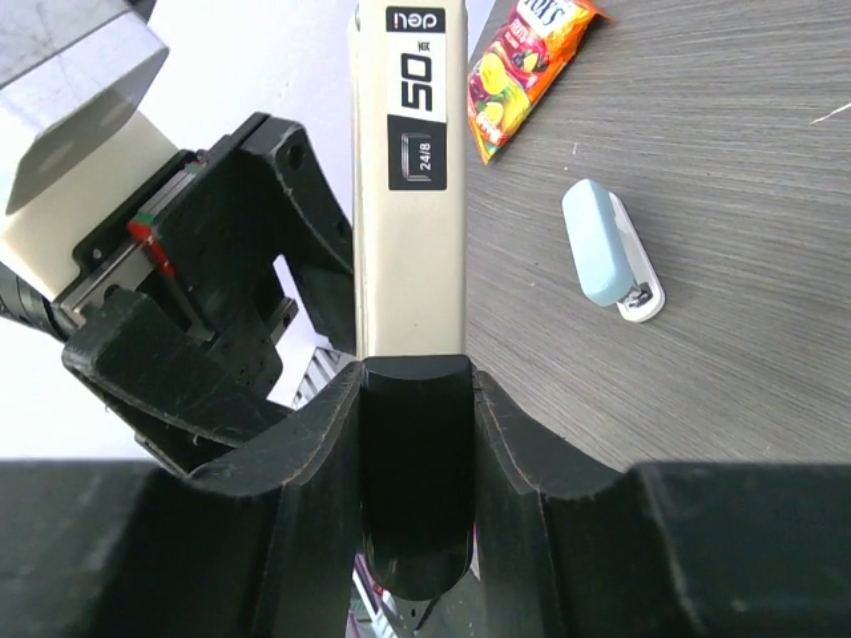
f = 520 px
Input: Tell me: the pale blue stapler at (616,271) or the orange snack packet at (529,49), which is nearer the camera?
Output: pale blue stapler
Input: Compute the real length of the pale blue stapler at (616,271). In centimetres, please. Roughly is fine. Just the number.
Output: 11
